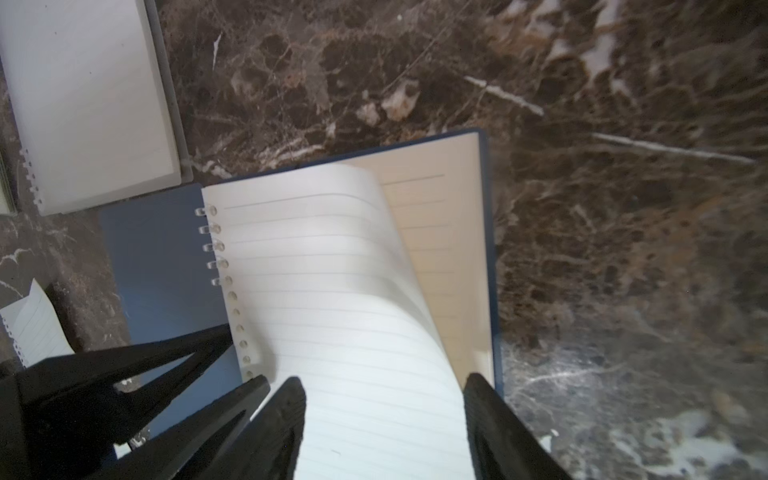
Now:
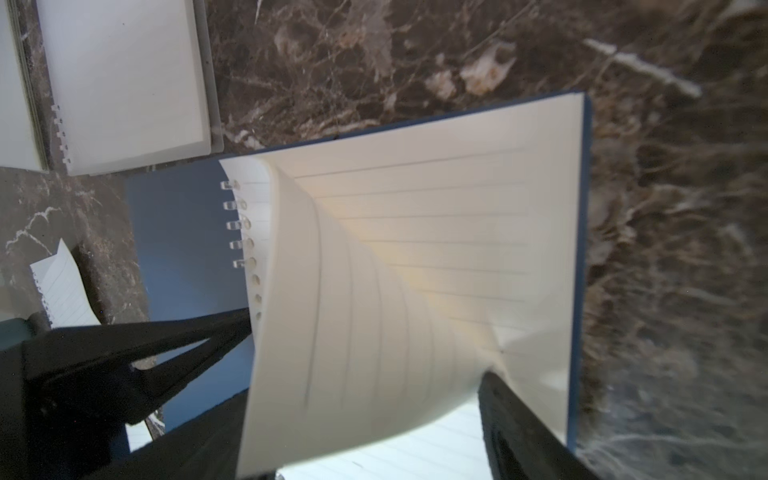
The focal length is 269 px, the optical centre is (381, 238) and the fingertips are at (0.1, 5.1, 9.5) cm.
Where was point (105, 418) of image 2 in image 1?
[95, 438]
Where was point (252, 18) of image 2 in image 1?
[210, 65]
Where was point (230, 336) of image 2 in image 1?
[208, 352]
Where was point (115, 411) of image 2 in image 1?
[104, 431]
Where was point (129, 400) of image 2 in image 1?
[117, 419]
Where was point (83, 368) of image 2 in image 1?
[74, 390]
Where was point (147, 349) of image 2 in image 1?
[132, 369]
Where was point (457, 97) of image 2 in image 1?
[381, 123]
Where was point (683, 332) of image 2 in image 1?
[560, 289]
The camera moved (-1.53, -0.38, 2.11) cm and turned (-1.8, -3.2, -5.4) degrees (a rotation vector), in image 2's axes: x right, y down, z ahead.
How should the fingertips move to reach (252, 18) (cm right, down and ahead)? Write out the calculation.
Match in image 1: (210, 65)
Lens distortion: small
Without the rotation = (210, 65) rotated by (1.8, 3.2, 5.4) degrees = (244, 44)
Parallax in y = 44 - 18 = 26 px
Pixels from centre = 44 - 238 = -194 px
Depth = (focal length × move down - pixels from centre × move ahead) / parallax = (269 × (-0.38) - (-194) × 2.11) / 26 = (-102.22 - (-409.34)) / 26 = 307.12 / 26 = 11.8 cm
Right of the camera ≈ -5.7 cm
Down from the camera ≈ -9.0 cm
From the fingertips = (right, down, depth) - fingertips = (-5.7, -9.0, 11.8) - (0.1, 5.1, 9.5) = (-5.8, -14.1, 2.3) cm
Between the fingers? no
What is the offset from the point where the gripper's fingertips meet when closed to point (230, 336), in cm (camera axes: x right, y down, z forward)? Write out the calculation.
Match in image 1: (208, 352)
Lens distortion: small, but non-square pixels can throw off triangulation
Depth by eye ≈ 15.0 cm
Right of the camera ≈ -8.5 cm
Down from the camera ≈ 5.1 cm
From the fingertips = (right, down, depth) - fingertips = (-8.5, 5.1, 15.0) - (0.1, 5.1, 9.5) = (-8.6, 0.0, 5.5) cm
Between the fingers? no
